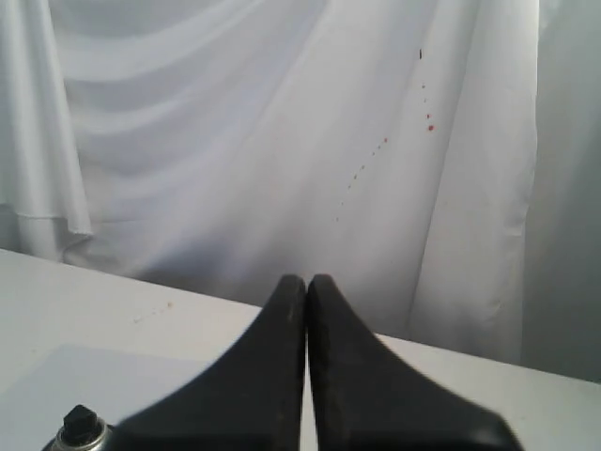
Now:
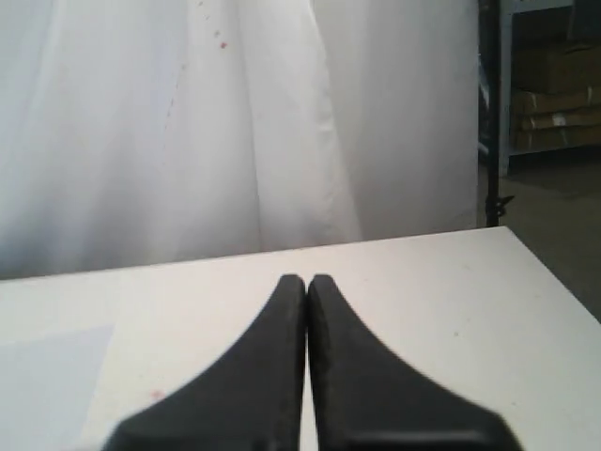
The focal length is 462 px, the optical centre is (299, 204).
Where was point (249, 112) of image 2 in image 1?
[433, 197]
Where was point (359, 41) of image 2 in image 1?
[576, 153]
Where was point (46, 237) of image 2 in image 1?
[218, 258]
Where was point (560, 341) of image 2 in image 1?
out of view
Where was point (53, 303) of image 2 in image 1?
[212, 328]
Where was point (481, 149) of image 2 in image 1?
out of view
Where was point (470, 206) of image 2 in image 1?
out of view
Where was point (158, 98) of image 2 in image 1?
[349, 163]
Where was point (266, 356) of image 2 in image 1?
on the gripper
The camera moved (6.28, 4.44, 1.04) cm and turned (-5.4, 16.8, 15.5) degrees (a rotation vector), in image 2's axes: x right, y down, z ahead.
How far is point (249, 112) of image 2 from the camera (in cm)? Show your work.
Same point in image 1: (433, 197)
Lens distortion: small
With the camera's turn undone = (433, 197) rotated by (5.4, -16.8, -15.5) degrees = (284, 138)
Shift in x = 284 - 249 = 35 px
Pixels from centre = 284 - 299 = -15 px
Depth = (focal length · move right - pixels from centre · move ahead) / shift = (462 · 6.28 - (-15) · 1.04) / 35 = (2901.36 - (-15.6)) / 35 = 2916.96 / 35 = 83.3 cm
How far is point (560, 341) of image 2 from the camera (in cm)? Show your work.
Same point in image 1: out of view, so can't triangulate
Depth by eye ≈ 49.5 cm
